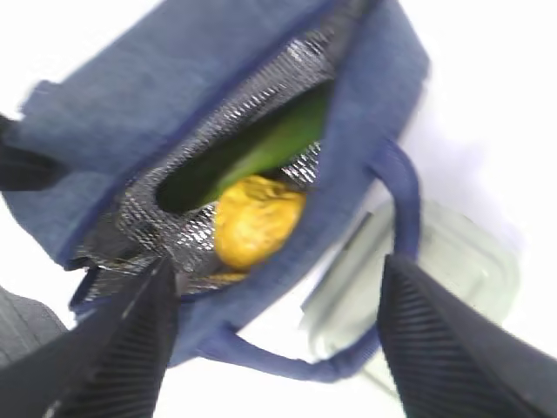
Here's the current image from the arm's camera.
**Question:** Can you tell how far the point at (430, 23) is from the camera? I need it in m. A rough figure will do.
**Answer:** 0.36

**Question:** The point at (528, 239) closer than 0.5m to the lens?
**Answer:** yes

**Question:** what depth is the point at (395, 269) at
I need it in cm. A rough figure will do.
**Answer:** 11

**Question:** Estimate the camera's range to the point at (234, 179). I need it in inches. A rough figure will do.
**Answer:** 11

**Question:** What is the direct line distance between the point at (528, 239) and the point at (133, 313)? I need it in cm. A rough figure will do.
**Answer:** 32

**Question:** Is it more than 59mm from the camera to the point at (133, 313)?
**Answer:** yes

